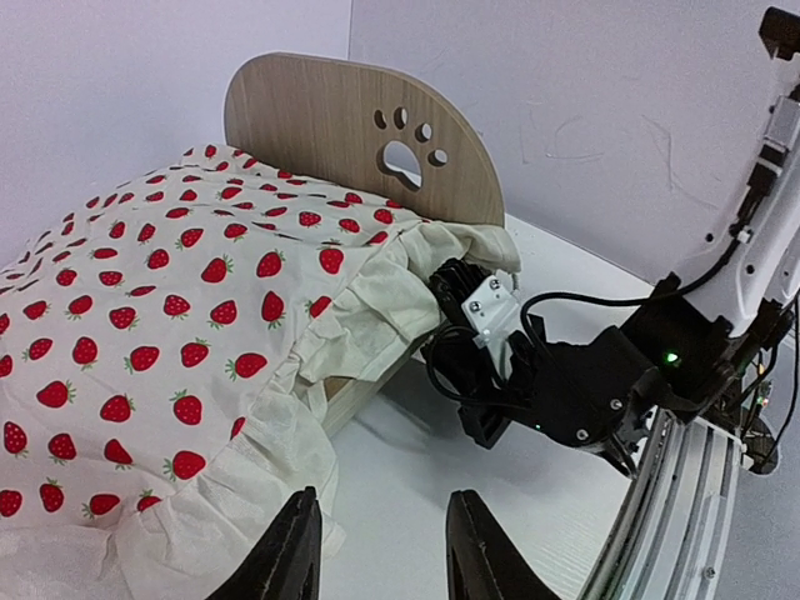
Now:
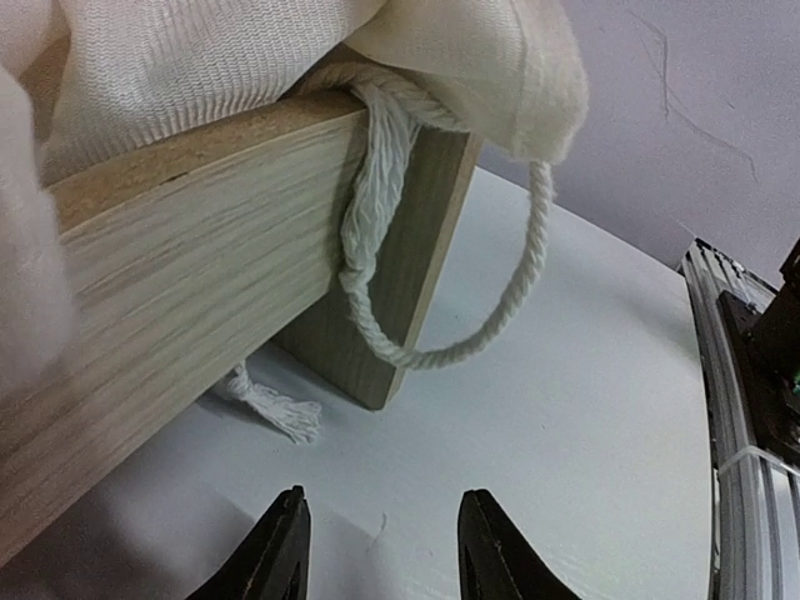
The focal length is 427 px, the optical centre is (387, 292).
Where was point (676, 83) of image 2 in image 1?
[675, 165]
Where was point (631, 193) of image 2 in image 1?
[647, 242]
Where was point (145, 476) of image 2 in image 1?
[397, 401]
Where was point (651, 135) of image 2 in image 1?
[659, 202]
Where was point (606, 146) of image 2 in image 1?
[628, 211]
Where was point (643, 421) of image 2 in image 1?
hidden
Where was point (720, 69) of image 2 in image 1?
[706, 152]
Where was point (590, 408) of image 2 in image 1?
hidden
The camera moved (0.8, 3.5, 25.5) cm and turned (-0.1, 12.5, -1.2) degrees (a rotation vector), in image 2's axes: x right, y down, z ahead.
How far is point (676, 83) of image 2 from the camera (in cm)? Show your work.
Match in image 1: (675, 165)
Lens distortion: too large to triangulate
Depth ≈ 33.2 cm
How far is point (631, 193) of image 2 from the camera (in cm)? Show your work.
Match in image 1: (647, 242)
Lens distortion: too large to triangulate
Depth ≈ 40.9 cm
